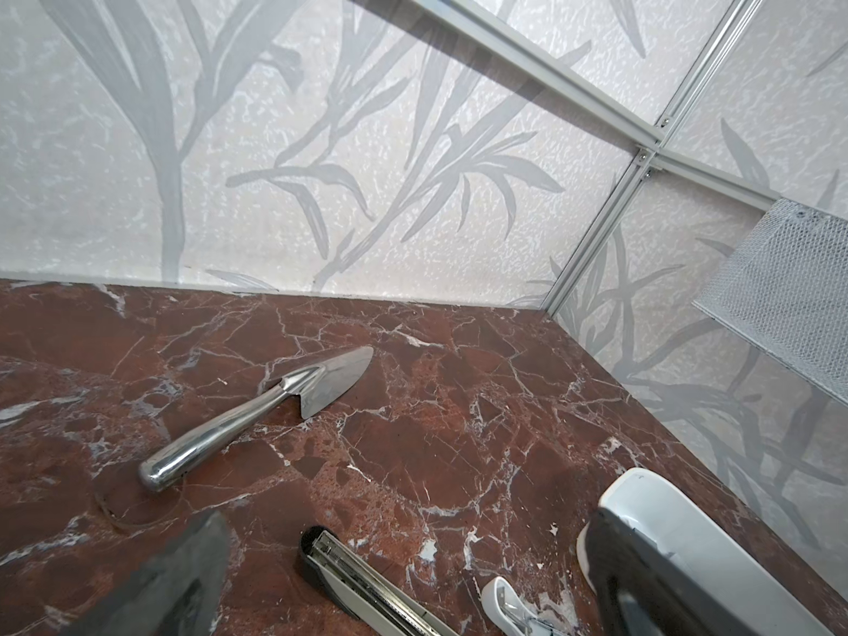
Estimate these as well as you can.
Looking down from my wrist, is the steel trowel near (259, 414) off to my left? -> Yep
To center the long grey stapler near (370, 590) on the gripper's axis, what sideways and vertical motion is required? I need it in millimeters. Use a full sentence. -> To line the gripper up with the long grey stapler near (370, 590) in its own frame, it should move 23mm left and 191mm down.
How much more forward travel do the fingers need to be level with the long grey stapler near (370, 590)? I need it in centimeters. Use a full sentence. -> The gripper's remaining advance to be level with the long grey stapler near (370, 590) is 9.3cm.
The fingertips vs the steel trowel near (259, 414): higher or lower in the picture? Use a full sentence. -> In the picture, the fingertips appear lower than the steel trowel near (259, 414).
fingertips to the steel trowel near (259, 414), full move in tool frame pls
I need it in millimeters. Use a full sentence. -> In the gripper's frame, the offset from the fingertips to the steel trowel near (259, 414) is 133mm left, 137mm down and 209mm forward.
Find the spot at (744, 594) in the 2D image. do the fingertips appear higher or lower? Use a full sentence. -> The fingertips are higher in the 2D image.
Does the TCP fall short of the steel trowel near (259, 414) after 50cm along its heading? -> Nope
